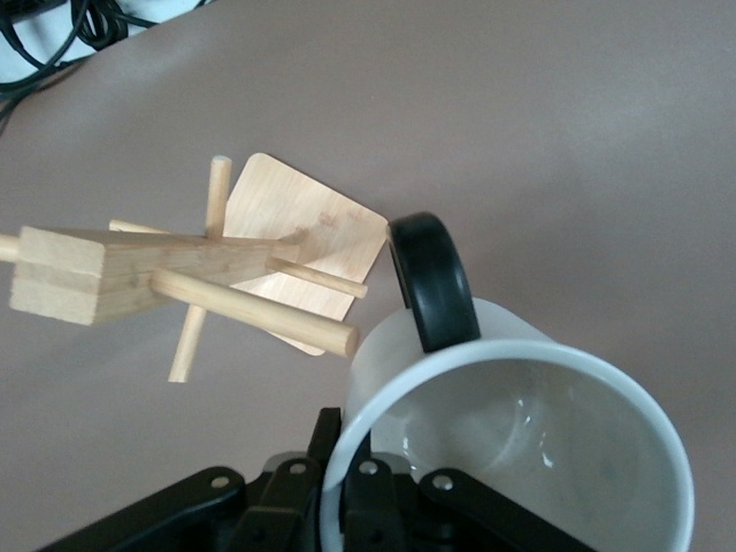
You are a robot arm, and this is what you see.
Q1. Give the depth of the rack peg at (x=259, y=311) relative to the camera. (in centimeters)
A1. 14.7 centimeters

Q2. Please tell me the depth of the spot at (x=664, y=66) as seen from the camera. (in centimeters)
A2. 44.5 centimeters

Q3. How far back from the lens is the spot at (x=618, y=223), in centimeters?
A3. 45.8 centimeters

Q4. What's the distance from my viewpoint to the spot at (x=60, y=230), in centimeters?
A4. 13.5 centimeters

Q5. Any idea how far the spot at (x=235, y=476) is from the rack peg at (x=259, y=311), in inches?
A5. 2.1 inches

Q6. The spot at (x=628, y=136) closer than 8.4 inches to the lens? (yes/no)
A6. no

